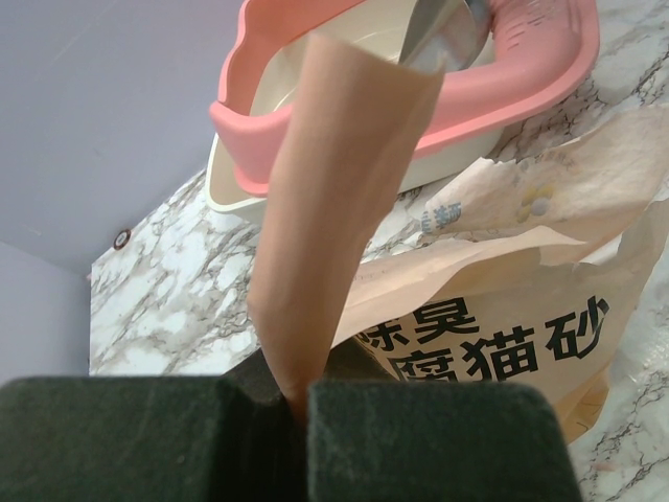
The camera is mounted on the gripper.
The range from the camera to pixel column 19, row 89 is 0.531 meters.
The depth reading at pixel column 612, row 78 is 0.375 meters.
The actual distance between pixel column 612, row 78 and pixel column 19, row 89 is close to 0.691 meters.
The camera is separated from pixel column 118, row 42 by 0.538 meters.
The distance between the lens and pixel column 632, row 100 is 0.354 meters.
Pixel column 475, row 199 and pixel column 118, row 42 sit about 0.574 meters from each other.
